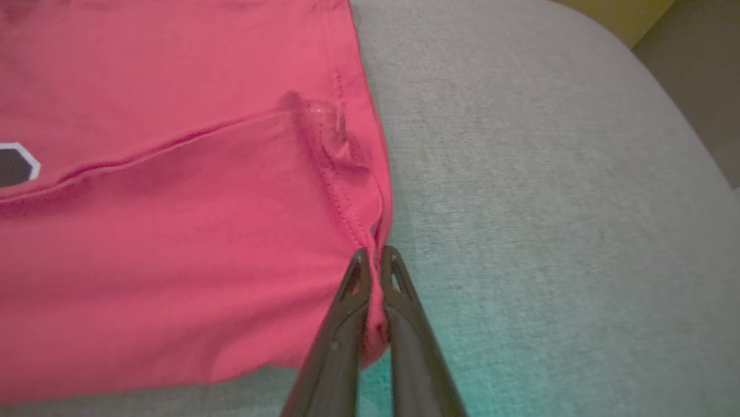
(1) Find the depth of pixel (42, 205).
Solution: ~10.2 cm
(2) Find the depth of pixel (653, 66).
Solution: ~41.9 cm
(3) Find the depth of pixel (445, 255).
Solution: ~12.1 cm
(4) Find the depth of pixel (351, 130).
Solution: ~12.9 cm
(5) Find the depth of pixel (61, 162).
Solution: ~11.1 cm
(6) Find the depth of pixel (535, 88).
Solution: ~18.3 cm
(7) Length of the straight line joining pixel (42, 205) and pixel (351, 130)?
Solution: ~11.8 cm
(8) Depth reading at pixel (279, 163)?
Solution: ~11.6 cm
